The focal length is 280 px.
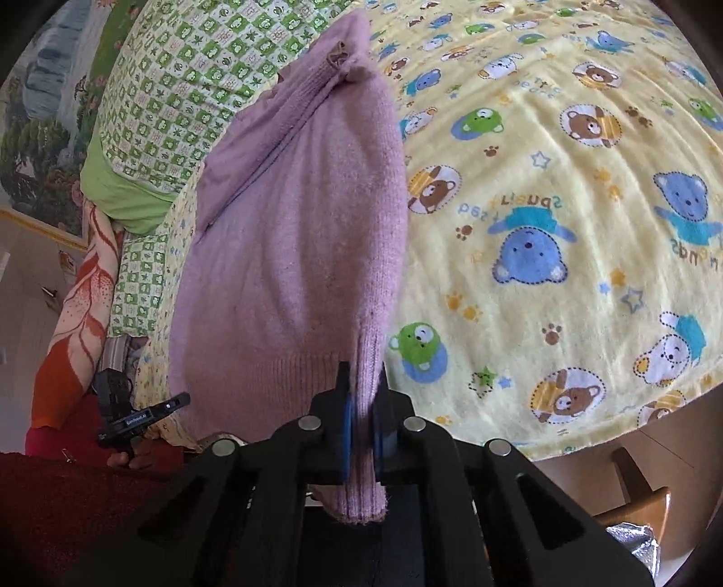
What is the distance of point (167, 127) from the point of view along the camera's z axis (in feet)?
1.592

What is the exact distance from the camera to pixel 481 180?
0.109 metres

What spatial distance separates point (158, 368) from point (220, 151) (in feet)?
1.739

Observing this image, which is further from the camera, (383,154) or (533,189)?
(383,154)

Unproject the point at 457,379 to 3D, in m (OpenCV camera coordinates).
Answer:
(0.041, 0.034, 0.106)

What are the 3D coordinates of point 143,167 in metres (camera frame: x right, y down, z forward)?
(-0.616, -0.373, 0.551)

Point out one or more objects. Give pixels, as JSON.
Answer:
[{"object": "green checked pillow", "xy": [181, 77]}]

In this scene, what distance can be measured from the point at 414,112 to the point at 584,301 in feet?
0.536

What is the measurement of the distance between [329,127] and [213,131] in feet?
1.775

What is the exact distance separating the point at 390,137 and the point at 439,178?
0.059m

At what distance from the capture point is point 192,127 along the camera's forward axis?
519mm

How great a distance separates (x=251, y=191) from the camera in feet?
1.245

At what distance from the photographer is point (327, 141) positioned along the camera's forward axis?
0.226 m

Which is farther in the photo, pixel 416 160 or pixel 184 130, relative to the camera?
pixel 184 130

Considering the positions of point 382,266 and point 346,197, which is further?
point 346,197

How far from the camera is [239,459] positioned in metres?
0.065

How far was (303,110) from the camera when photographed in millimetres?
305

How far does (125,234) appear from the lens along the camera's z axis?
751mm
